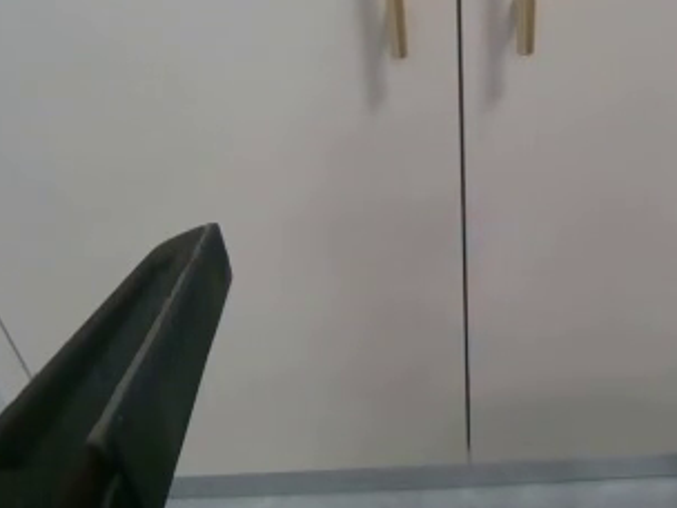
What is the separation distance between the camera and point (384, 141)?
53.0 centimetres

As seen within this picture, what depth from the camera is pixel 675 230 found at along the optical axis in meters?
0.555

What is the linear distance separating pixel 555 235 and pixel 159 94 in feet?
1.025

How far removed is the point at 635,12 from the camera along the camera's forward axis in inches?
17.99

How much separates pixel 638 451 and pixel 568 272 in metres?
0.261

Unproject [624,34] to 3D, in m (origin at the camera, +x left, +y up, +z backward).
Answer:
(-0.191, 0.147, -0.466)

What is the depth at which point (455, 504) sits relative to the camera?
2.666 feet

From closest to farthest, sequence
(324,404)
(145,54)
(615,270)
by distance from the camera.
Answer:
(145,54)
(615,270)
(324,404)

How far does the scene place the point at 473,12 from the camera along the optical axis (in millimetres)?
468

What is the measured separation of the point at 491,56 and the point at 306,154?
5.93 inches

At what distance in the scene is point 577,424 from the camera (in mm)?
703

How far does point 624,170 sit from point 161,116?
0.339 metres

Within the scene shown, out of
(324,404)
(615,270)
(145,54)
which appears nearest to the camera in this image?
(145,54)

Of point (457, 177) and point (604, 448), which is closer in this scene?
point (457, 177)

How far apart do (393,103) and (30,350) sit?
39.9 cm

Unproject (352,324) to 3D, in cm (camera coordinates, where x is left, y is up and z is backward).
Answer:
(-1.4, -6.2, -63.8)

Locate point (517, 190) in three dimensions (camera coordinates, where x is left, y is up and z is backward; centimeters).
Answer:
(-13.8, 4.9, -54.5)

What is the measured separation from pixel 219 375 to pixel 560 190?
35.0 centimetres

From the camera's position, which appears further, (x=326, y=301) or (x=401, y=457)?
(x=401, y=457)

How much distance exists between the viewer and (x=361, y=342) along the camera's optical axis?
2.134ft

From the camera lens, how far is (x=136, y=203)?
0.579 metres

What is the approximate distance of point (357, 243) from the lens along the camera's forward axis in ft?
1.924

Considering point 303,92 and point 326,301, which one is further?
point 326,301
